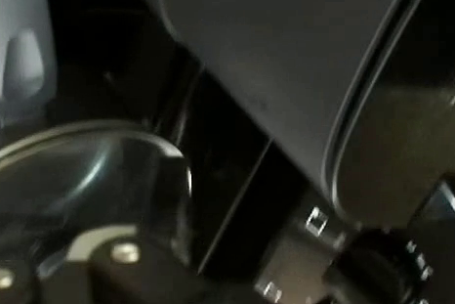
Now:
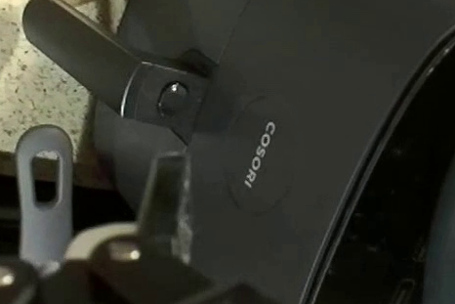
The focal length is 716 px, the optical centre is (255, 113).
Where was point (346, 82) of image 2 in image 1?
out of view
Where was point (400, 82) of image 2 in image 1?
out of view
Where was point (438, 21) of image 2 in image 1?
out of view
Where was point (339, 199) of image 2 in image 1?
out of view
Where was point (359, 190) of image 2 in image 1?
out of view
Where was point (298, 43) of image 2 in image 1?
out of view
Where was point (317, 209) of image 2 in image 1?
out of view
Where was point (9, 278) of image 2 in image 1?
on the gripper
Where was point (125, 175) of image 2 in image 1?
out of view
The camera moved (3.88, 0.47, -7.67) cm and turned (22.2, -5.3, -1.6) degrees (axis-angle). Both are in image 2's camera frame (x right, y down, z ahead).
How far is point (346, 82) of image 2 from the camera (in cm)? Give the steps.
In image 1: out of view, so can't triangulate
Depth by eye ≈ 32.0 cm
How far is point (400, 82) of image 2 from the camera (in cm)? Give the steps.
In image 1: out of view, so can't triangulate
Depth by eye ≈ 29.7 cm
